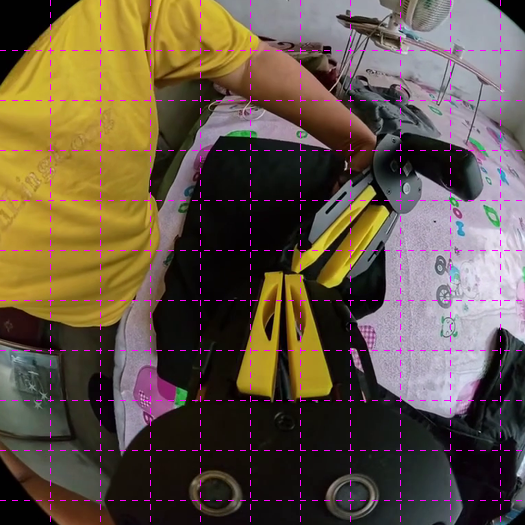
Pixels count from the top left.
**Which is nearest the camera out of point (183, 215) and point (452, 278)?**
point (452, 278)

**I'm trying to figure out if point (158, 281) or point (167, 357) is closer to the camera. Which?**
point (167, 357)

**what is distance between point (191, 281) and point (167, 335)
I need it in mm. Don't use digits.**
one hundred fifty-three millimetres

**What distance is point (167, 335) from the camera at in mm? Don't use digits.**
four hundred thirty-two millimetres

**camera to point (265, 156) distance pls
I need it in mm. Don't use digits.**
five hundred forty-two millimetres

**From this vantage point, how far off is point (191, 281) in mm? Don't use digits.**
four hundred seventy-nine millimetres

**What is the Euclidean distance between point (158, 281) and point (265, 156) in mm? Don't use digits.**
five hundred three millimetres

